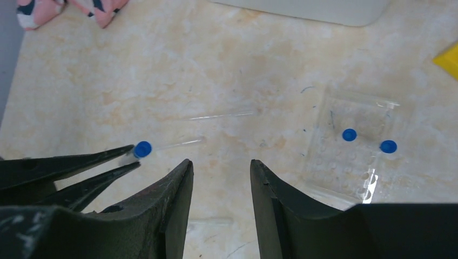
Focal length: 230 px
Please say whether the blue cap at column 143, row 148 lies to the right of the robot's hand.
no

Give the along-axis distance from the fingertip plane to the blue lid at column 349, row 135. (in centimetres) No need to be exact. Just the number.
11

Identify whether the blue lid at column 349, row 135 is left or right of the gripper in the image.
right

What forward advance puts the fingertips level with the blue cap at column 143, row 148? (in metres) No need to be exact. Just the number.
0.03

